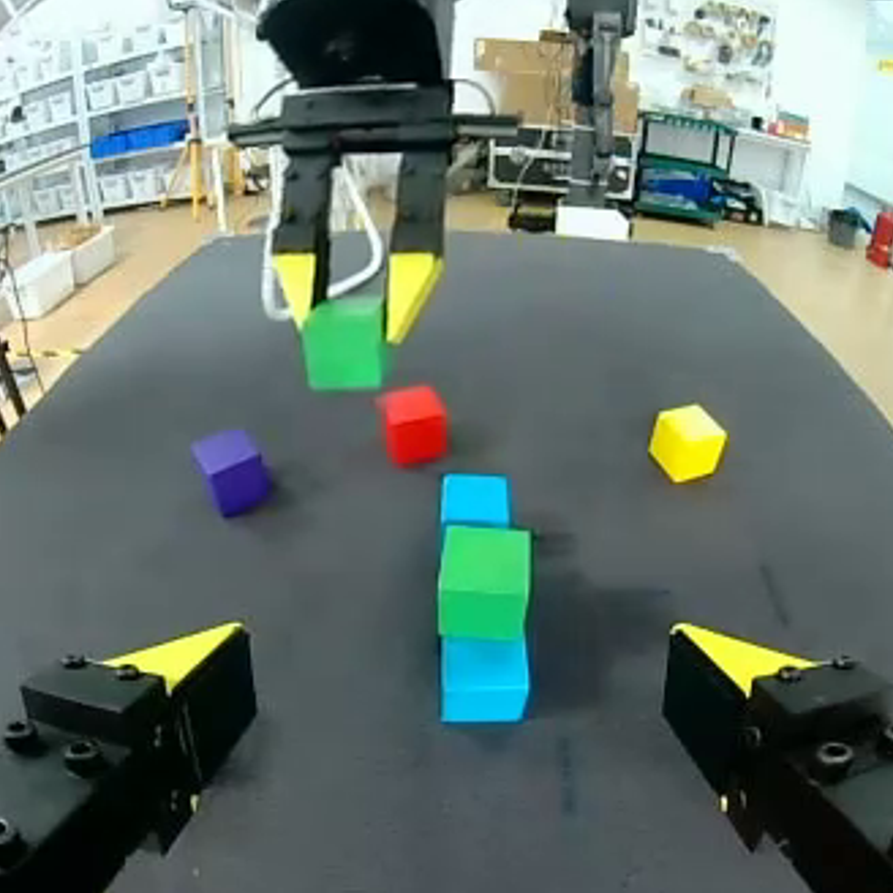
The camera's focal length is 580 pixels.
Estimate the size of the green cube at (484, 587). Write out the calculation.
Physical span ≈ 3.9 cm
Endpoints: (484, 529), (484, 638)
Apparent span = 638 - 529 = 109 px
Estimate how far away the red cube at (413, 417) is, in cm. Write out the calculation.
Physical span ≈ 4.3 cm
Endpoints: (408, 387), (422, 462)
Apparent span = √((422 - 408)² + (462 - 387)²) = 76 px
Distance from the camera = focal length × physical span / apparent span = 580 × 4.3 / 76 = 32.8 cm
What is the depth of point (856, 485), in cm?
32.0
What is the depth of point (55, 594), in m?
0.22
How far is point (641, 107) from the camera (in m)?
3.70
